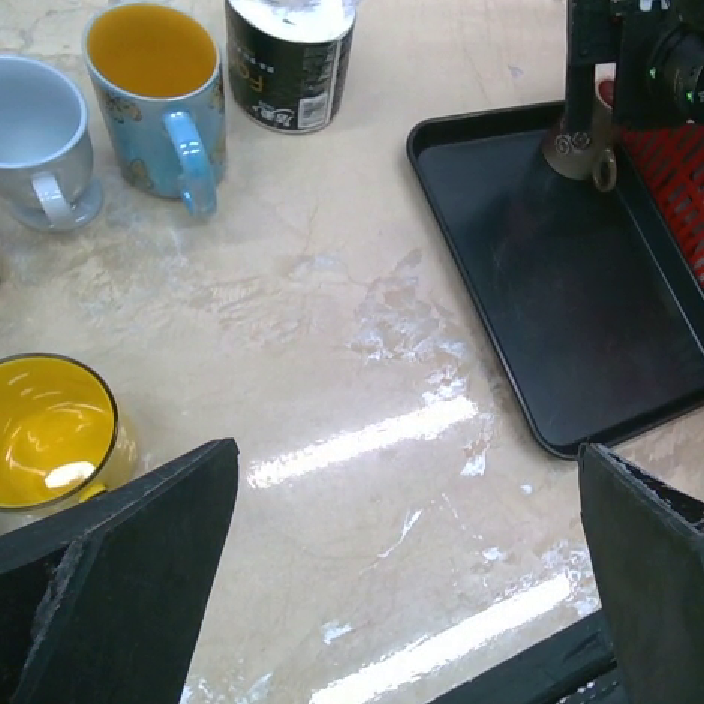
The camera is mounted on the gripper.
Operator: lateral delta fingertips to the black tray near (602, 327)
Tell me briefly.
Robot: For the black tray near (602, 327): 6.6in to the right.
Operator: Am I, at my fingertips, closer than 7in to the yellow mug near (41, 439)?
Robot: no
Operator: how far the black can near (286, 83) from gripper fingers
Tell me briefly.
Robot: The black can near (286, 83) is 16.7in away.
Operator: i need the depth for the black tray near (602, 327)
Tell me briefly.
Robot: The depth is 21.8in.
